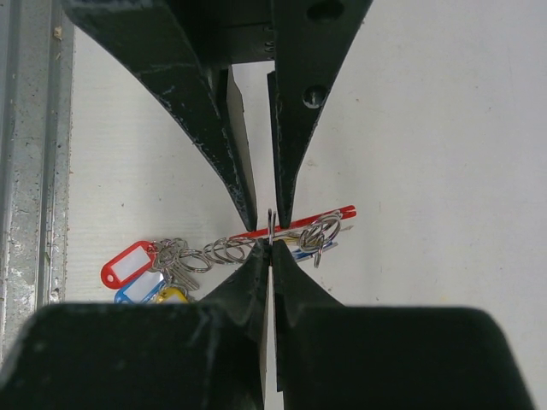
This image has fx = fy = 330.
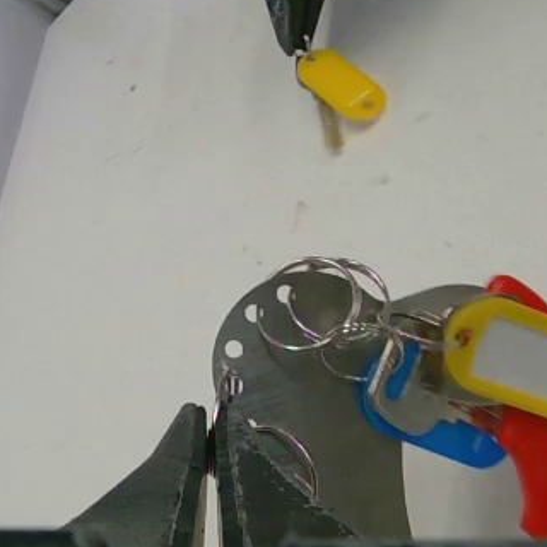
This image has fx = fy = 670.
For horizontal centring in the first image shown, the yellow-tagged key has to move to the right.
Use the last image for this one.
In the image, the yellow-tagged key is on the right.
